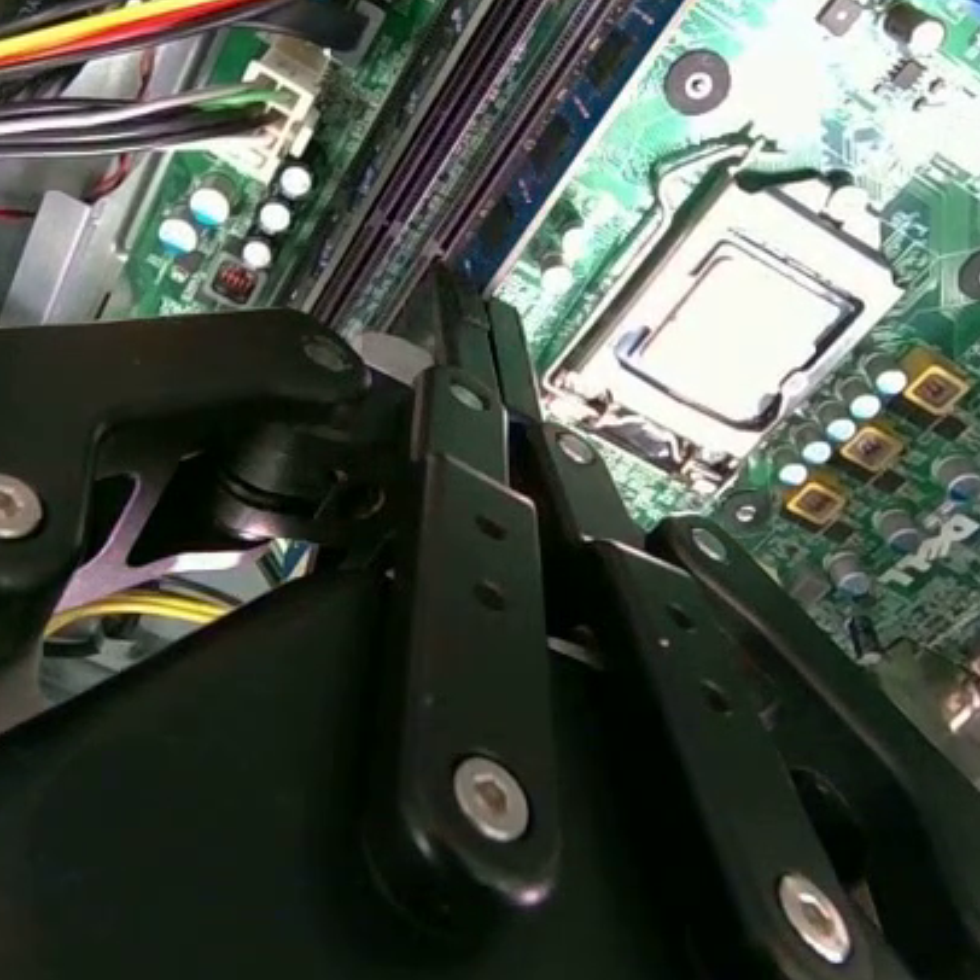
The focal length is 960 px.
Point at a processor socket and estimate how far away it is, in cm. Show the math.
Pixel: (737, 307)
Edges: (621, 443), (838, 197)
Size in pixels = sqrt((838 - 621)**2 + (443 - 197)**2) = 328 px
True size ~ 6.9 cm
Depth = focal length * true size / size in pixels = 960 * 6.9 / 328 = 20.2 cm
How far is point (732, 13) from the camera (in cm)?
16.9
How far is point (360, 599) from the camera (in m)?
0.087
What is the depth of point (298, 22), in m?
0.140
